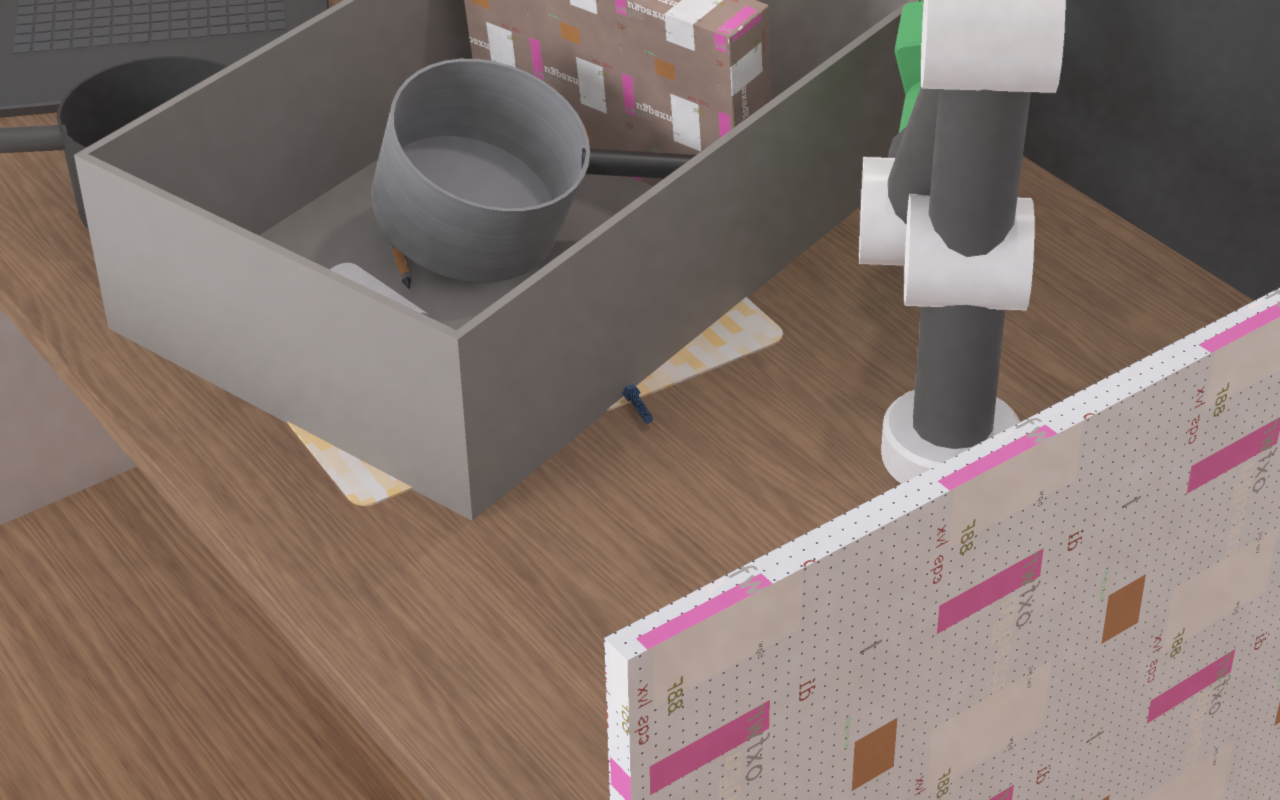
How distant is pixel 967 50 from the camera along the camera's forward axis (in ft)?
4.85

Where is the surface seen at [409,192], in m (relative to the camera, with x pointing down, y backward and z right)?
(-0.169, -1.901, -0.188)

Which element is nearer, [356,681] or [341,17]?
[356,681]

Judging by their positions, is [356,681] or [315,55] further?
[315,55]

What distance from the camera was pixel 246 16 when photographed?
2311 millimetres

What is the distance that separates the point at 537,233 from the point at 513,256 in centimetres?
2.9

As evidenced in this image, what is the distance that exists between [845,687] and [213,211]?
0.87 metres

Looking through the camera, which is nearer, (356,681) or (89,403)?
(356,681)

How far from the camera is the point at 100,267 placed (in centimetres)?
188.8

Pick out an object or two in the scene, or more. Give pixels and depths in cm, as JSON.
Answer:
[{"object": "pot", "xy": [487, 161], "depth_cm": 203.7}, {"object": "bolt", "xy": [637, 402], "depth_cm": 182.5}]

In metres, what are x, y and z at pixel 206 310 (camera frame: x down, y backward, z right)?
(-0.070, -1.820, -0.339)

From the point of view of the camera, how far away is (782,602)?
1233 millimetres

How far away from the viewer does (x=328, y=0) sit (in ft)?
7.74

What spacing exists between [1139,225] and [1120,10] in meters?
0.20

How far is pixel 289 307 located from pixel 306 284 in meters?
0.04

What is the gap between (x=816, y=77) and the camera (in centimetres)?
190.1

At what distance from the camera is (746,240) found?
1.91 metres

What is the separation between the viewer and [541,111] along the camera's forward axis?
2.00 m
